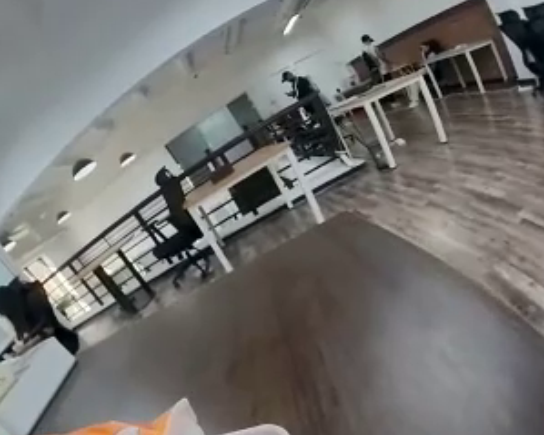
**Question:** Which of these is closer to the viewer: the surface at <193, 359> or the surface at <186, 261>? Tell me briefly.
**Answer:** The surface at <193, 359> is in front.

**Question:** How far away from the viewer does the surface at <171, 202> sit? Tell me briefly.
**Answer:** I'd say 2.74 m.

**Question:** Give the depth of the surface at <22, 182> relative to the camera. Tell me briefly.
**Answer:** About 2.76 m from the camera.

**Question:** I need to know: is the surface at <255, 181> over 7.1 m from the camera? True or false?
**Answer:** false

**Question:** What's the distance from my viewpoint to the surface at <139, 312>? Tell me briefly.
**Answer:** It's 2.63 m away.

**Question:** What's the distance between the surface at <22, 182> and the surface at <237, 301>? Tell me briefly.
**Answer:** That's roughly 3.95 m.

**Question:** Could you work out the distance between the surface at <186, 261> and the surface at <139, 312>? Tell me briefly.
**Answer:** It comes to 0.79 m.

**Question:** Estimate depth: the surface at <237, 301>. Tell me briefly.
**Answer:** The depth is 0.42 m.

